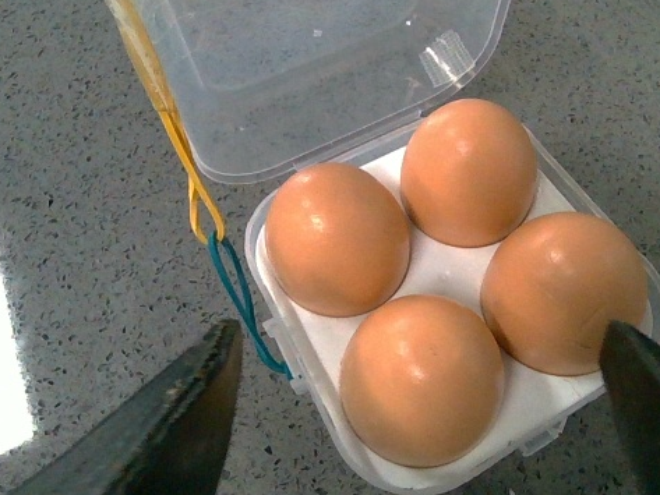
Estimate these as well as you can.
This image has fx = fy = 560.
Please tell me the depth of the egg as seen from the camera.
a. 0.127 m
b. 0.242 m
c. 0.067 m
a

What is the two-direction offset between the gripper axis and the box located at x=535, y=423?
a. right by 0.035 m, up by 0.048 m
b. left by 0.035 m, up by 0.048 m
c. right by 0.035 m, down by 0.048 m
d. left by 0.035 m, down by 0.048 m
c

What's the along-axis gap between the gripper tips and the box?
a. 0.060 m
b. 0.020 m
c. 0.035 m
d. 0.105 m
b

